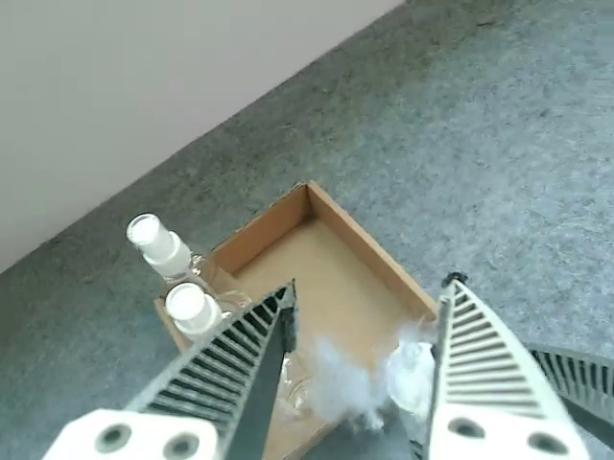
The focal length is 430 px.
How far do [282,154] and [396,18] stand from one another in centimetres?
21.2

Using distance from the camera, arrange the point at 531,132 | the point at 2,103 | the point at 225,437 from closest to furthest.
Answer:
the point at 225,437 → the point at 2,103 → the point at 531,132

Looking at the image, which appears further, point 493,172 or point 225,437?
point 493,172

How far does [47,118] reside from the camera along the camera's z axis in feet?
1.189

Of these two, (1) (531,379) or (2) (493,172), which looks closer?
(1) (531,379)

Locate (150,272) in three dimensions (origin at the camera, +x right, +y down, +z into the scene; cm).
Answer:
(-14.1, 3.9, 39.2)

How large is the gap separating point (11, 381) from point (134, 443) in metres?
0.383

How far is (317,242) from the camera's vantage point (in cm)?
36.6

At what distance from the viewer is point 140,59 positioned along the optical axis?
37.4 centimetres

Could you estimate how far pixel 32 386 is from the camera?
1.190 ft

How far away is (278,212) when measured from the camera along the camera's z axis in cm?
35.3

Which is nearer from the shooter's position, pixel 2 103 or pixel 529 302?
pixel 529 302

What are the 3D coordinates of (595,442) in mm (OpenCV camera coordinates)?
(176, 129, 262)

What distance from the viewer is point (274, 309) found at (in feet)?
0.410

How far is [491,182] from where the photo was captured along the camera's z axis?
0.360 m

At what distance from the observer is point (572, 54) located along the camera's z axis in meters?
0.405

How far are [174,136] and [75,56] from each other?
4.70 inches

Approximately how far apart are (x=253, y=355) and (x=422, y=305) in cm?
20.4

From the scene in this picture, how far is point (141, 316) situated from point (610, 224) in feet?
1.242

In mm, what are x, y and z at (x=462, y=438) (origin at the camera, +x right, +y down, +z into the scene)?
(26, 35, 72)

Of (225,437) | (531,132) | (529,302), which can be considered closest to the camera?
(225,437)

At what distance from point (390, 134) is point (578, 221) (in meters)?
0.171

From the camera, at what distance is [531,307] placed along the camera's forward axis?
307mm
